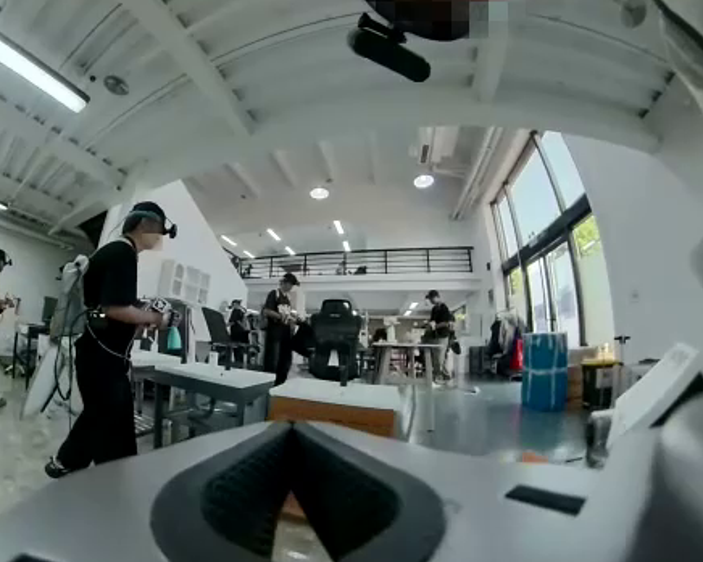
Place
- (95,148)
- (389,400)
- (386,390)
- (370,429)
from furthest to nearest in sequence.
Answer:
1. (95,148)
2. (386,390)
3. (389,400)
4. (370,429)

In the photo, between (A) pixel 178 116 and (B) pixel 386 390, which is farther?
(A) pixel 178 116

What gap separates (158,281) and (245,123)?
3.02 m

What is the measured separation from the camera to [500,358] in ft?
16.27

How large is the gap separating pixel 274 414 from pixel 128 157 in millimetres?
3162

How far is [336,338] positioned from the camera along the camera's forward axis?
2430mm

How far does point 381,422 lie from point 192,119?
108.19 inches

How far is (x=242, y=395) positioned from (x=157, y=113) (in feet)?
8.25

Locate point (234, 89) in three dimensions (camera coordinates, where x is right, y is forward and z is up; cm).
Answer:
(-84.9, 155.4, 160.2)

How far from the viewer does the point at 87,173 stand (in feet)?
5.42

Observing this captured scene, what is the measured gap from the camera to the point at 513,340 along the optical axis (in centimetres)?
476.6

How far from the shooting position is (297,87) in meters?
1.66

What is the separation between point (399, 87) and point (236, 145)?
1.47 meters

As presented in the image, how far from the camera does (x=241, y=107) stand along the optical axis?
169.1 cm

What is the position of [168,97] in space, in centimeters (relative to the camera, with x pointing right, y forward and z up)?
(-143.1, 142.2, 163.8)

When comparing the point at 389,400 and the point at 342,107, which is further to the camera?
the point at 342,107

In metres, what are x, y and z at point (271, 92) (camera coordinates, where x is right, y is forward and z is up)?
(-0.563, 1.659, 1.568)

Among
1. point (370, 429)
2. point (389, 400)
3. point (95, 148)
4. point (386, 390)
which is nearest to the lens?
point (370, 429)

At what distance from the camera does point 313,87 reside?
1682mm

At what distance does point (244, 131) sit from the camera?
1796 millimetres

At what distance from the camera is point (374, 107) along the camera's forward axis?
1747 millimetres

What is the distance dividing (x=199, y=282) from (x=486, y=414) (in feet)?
16.09

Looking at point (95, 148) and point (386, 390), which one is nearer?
point (386, 390)
